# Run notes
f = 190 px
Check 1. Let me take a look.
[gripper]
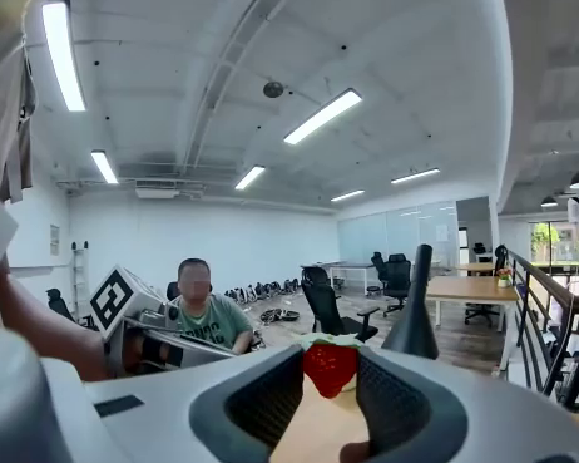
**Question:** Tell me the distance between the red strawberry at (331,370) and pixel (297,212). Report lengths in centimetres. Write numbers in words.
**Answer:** six hundred forty-eight centimetres

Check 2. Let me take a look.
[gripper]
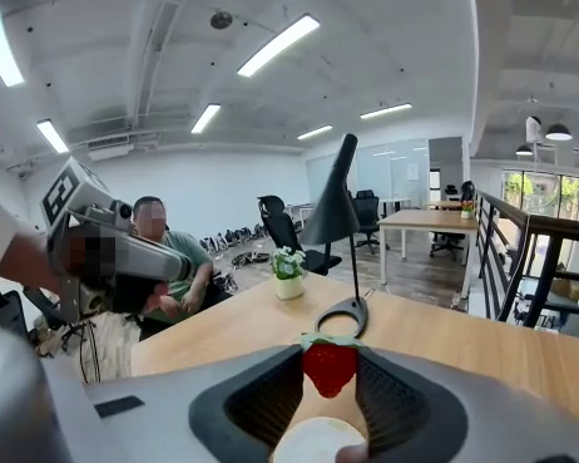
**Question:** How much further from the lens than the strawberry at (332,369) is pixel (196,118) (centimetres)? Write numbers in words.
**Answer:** four hundred forty-four centimetres

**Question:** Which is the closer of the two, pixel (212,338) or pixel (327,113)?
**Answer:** pixel (212,338)

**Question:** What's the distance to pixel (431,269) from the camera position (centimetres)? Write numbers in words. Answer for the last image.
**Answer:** one hundred ninety-eight centimetres

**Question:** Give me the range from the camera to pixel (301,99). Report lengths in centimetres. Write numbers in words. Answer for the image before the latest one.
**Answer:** two hundred seventy-eight centimetres

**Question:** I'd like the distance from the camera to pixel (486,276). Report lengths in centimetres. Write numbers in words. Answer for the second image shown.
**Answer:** one hundred thirteen centimetres

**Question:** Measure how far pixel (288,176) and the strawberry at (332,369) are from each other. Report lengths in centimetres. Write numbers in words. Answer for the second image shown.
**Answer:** six hundred eighty-five centimetres

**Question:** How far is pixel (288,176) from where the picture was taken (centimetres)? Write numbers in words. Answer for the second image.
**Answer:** six hundred sixty-three centimetres

